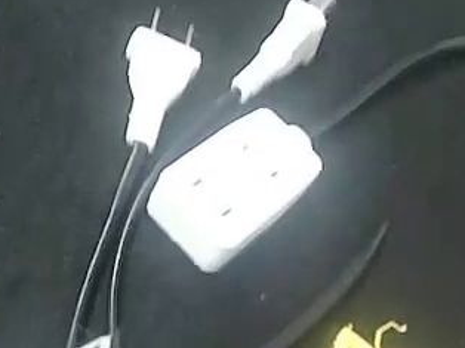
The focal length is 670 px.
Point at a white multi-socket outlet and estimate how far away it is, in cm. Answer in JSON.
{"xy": [221, 193], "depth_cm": 18.7}
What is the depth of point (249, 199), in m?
0.189
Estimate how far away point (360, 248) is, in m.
0.214
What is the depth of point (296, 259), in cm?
20.7
